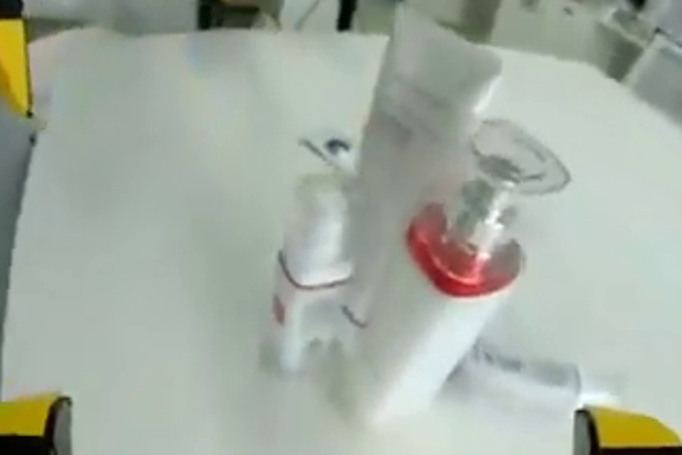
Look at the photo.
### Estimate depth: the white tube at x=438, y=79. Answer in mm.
~162 mm.

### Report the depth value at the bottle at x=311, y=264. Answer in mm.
~186 mm.

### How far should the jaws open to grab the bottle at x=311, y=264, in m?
~0.030 m.

